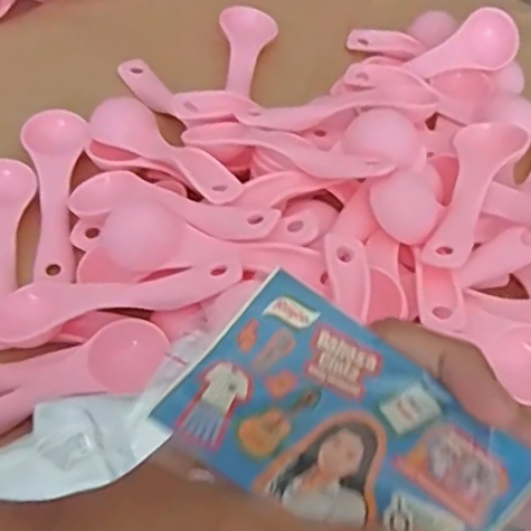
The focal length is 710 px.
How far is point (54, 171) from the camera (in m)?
0.356
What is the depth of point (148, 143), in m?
0.343
